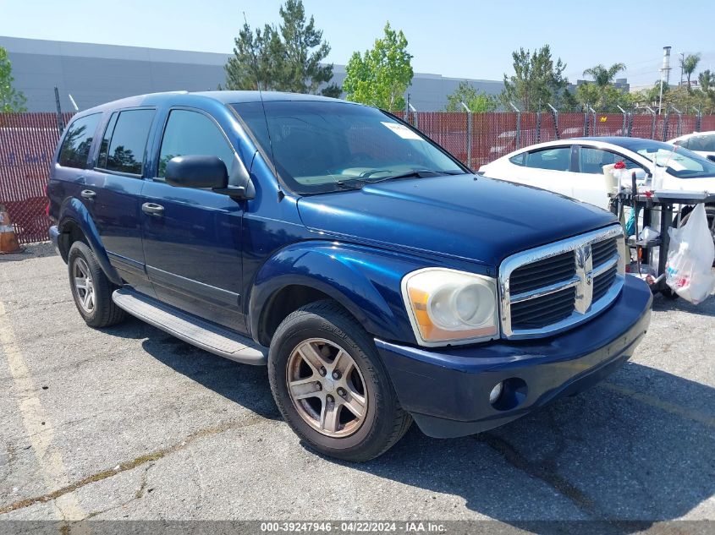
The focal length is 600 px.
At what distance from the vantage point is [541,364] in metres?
2.61

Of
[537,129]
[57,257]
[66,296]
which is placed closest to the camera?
[66,296]

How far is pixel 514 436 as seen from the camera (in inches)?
133

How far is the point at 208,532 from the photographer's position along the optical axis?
2.64 meters

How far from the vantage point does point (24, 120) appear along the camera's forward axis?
10289 millimetres

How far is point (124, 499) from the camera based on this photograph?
2912mm

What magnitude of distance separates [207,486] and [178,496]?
144mm

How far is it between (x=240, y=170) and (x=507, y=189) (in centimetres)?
156

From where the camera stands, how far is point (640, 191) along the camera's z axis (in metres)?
5.49

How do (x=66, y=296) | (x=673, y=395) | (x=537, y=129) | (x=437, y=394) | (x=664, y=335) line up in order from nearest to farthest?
(x=437, y=394) < (x=673, y=395) < (x=664, y=335) < (x=66, y=296) < (x=537, y=129)

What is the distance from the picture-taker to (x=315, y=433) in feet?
10.4

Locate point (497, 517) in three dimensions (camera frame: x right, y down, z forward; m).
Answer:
(0.63, 1.12, 2.69)

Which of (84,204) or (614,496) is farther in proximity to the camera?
(84,204)

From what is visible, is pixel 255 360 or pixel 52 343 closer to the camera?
pixel 255 360

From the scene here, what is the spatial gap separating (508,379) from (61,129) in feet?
34.1

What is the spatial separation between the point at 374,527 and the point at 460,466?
0.67 metres

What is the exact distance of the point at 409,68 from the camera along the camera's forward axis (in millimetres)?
40469

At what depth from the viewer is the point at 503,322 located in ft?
8.68

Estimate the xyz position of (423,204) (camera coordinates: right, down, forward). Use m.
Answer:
(0.34, -0.33, 3.08)

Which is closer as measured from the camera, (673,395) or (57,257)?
(673,395)

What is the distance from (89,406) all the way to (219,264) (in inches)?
54.1

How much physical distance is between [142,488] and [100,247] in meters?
2.49

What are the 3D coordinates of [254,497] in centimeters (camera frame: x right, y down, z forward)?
(-50, 111, 289)
